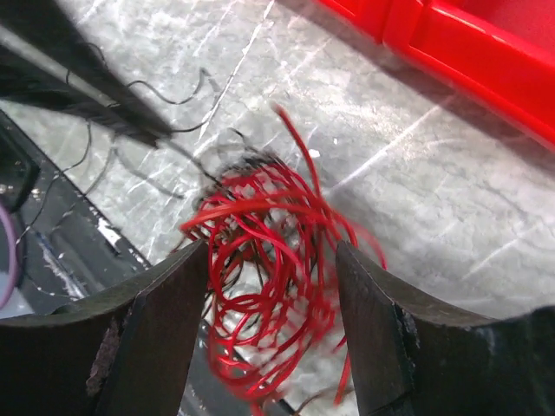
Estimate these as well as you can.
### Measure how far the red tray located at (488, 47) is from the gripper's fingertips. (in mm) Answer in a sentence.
The distance separating the red tray located at (488, 47) from the fingertips is 119 mm.

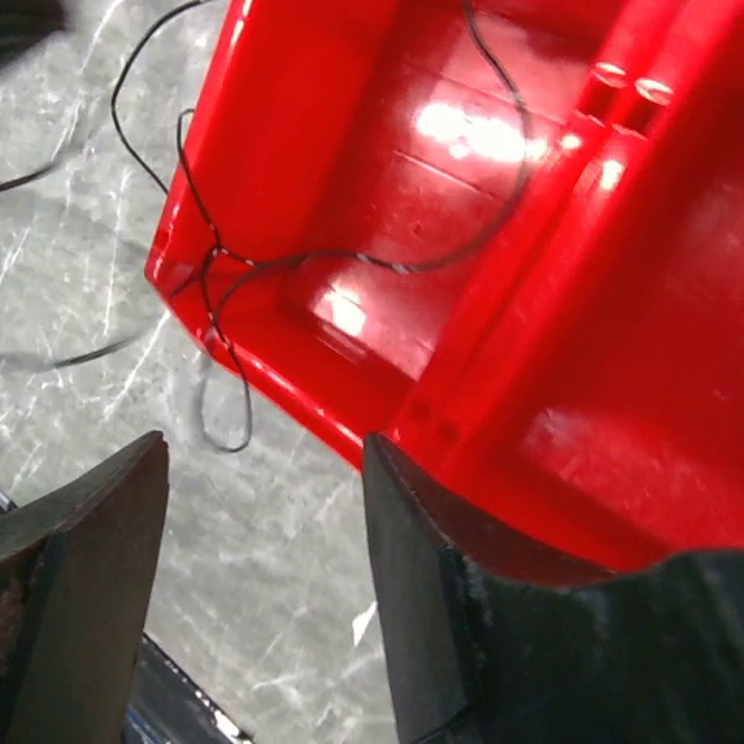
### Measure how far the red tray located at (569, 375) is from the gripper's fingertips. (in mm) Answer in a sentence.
The distance separating the red tray located at (569, 375) from the fingertips is 130 mm.

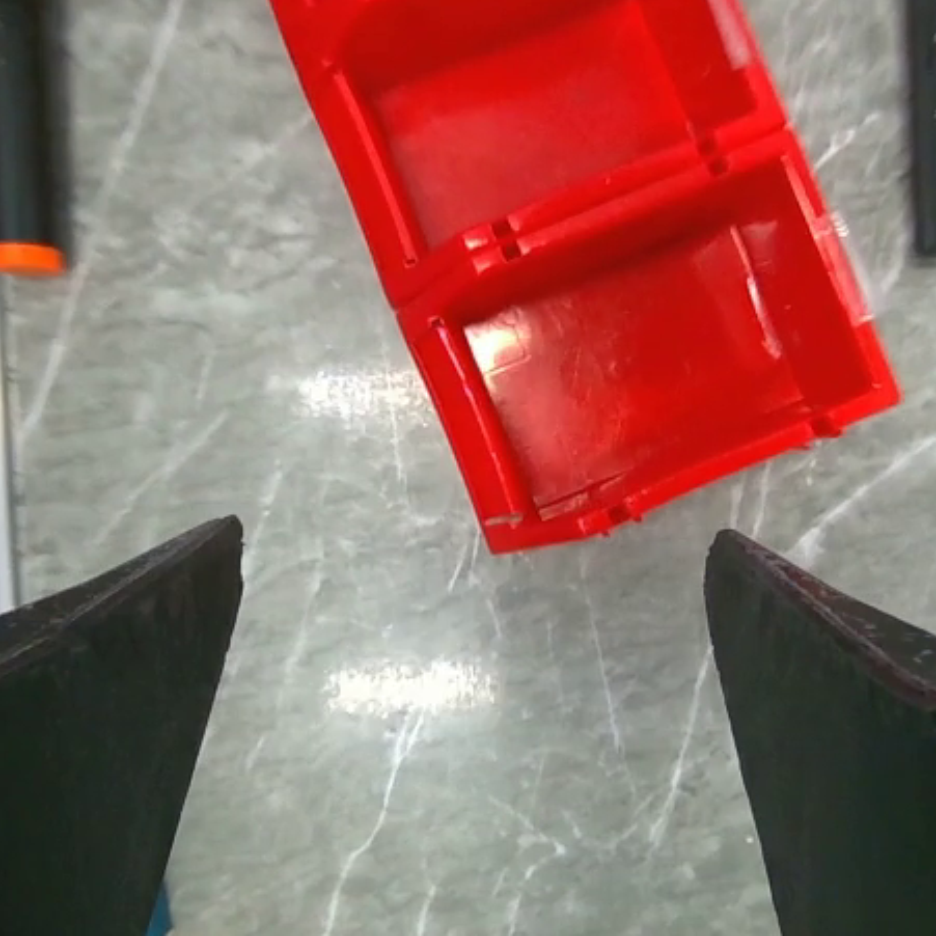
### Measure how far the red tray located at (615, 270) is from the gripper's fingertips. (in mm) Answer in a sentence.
The distance separating the red tray located at (615, 270) from the fingertips is 276 mm.

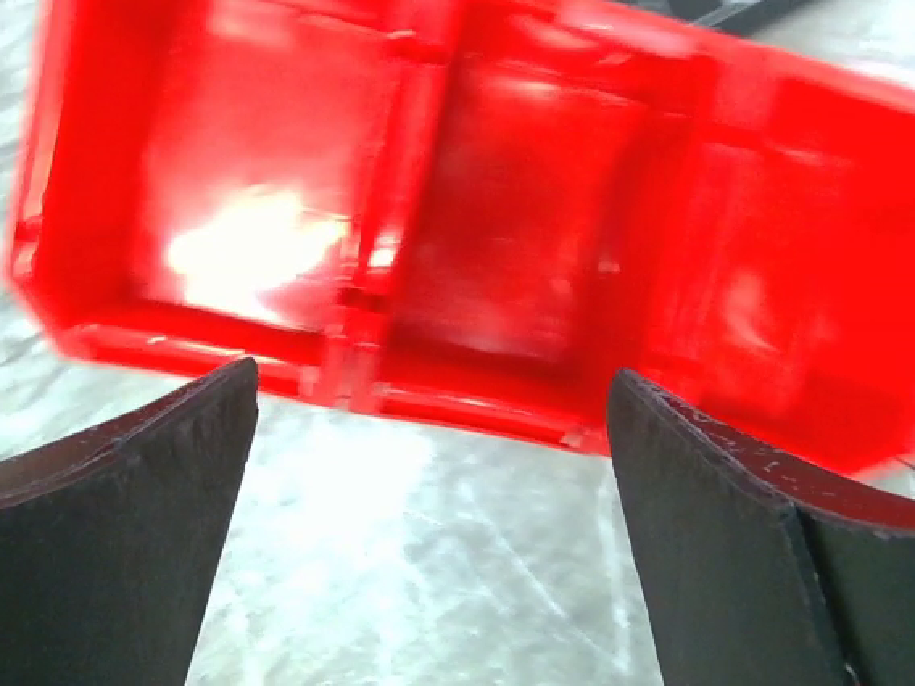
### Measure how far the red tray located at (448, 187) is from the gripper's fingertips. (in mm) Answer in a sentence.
The distance separating the red tray located at (448, 187) from the fingertips is 168 mm.

